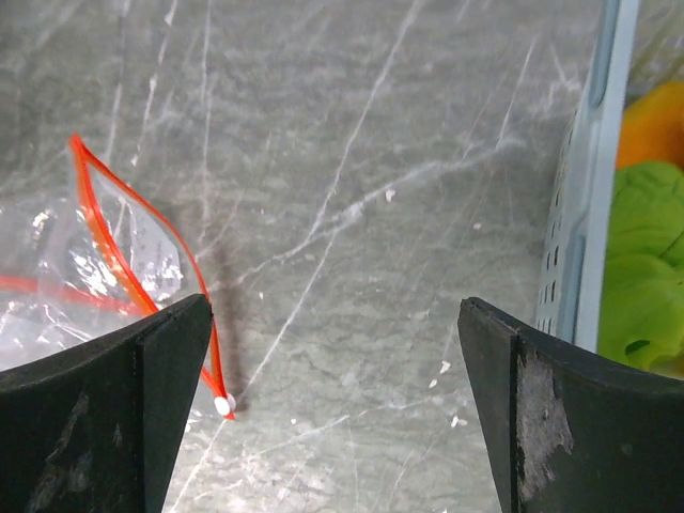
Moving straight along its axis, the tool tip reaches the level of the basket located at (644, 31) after 236 mm.
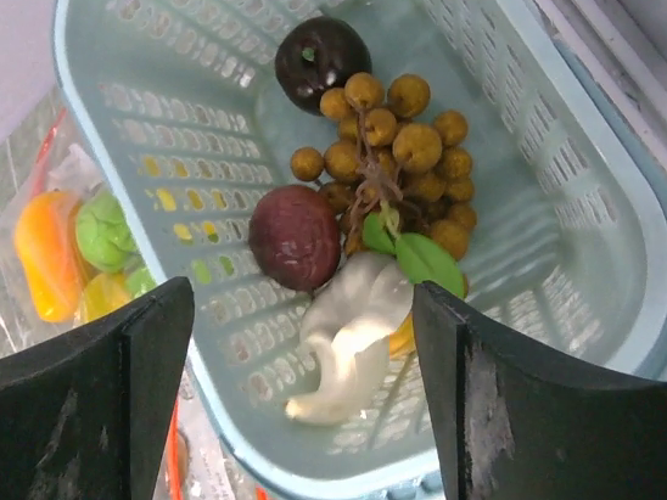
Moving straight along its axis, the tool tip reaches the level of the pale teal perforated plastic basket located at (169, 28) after 198 mm.
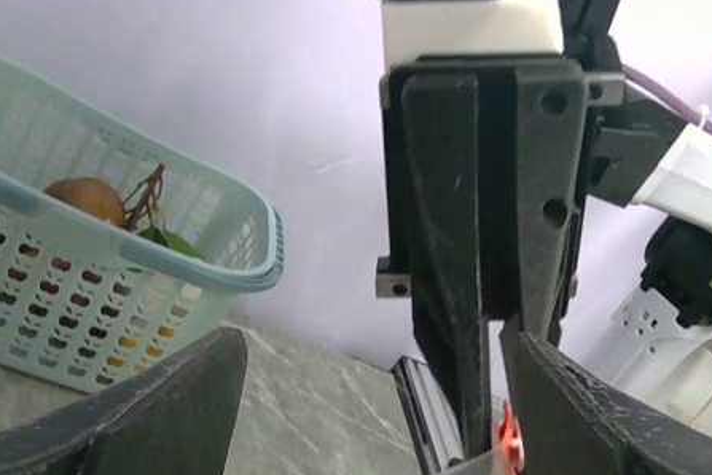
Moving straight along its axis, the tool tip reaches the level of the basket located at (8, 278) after 190 mm.
